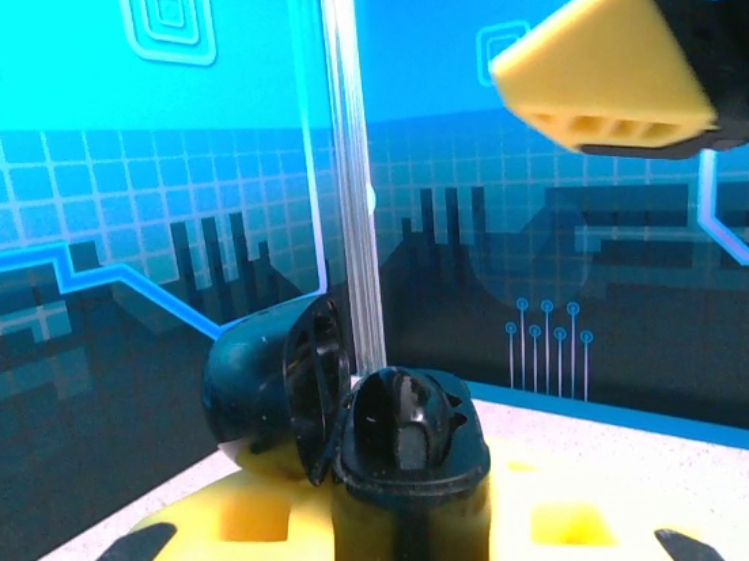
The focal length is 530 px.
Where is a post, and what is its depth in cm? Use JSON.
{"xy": [340, 155], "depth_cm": 83.1}
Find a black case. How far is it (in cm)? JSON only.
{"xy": [407, 435], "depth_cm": 6.5}
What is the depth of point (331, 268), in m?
0.844
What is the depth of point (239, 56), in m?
0.677
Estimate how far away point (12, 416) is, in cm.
48.5
